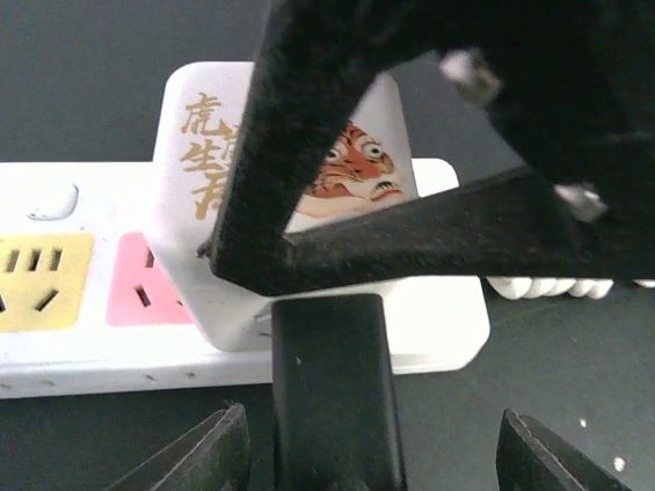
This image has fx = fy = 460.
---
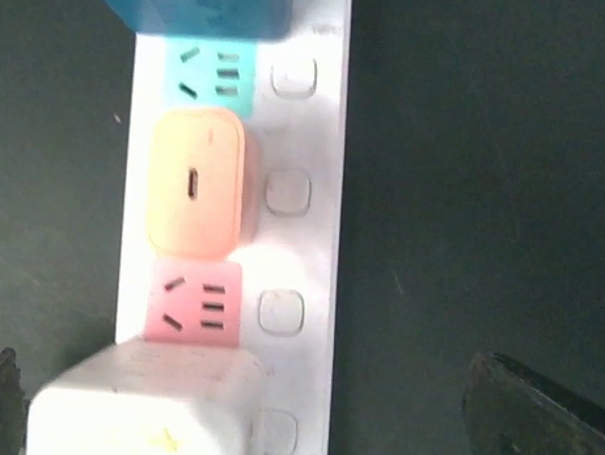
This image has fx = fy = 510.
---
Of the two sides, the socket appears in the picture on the left.
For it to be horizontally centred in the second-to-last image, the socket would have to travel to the right.
